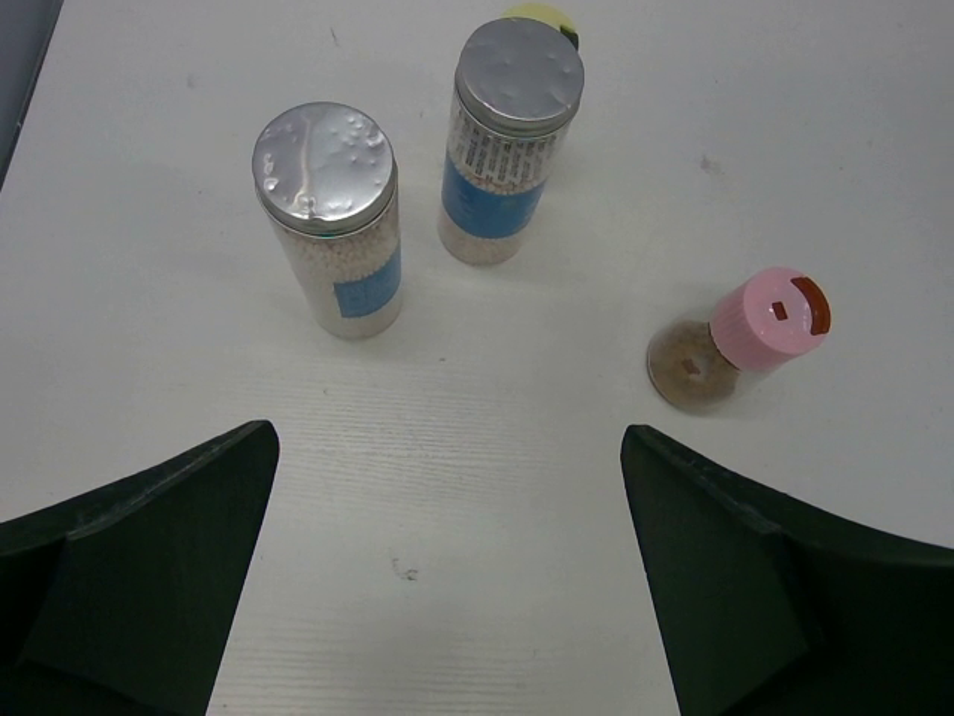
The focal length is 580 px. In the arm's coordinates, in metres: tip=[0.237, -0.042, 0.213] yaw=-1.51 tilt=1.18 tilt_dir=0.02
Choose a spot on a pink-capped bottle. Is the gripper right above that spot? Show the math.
Pink-capped bottle: at (753, 340)
Where the gripper would land: (423, 495)
Offset right in the picture ≈ 0.155 m
Offset up in the picture ≈ 0.068 m
Picture right, in the arm's axes = (cos(yaw), sin(yaw)) = (cos(-1.51), sin(-1.51)) = (0.061, -0.998)
Picture up, in the arm's axes = (-sin(yaw), cos(yaw)) = (0.998, 0.061)
Move = offset right × picture right + offset up × picture up = 0.155 × (0.061, -0.998) + 0.068 × (0.998, 0.061) = (0.077, -0.151) m
Target = tip + move = (0.237, -0.042) + (0.077, -0.151) = (0.314, -0.193) m
Length of the move = √(0.077² + (-0.151)²) = 0.169 m
Lined up (within 0.02 m)? 0.169 ≥ 0.02, so no
